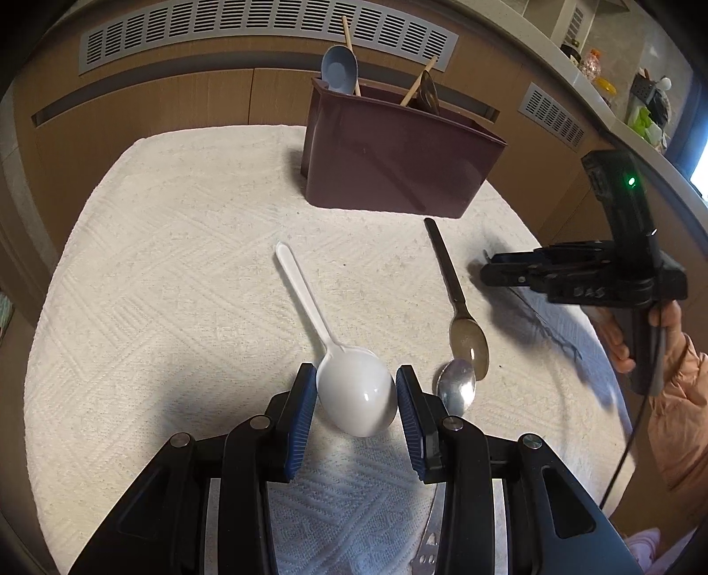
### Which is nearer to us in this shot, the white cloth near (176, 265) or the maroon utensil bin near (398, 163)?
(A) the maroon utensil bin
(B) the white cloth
(B)

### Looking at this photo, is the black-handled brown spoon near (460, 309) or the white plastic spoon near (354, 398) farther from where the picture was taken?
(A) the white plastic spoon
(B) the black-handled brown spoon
(B)

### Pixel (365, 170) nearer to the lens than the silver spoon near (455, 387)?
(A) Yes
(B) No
(B)

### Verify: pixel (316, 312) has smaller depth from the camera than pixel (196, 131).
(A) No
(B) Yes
(B)

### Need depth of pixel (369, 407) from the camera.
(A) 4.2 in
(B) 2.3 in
(A)

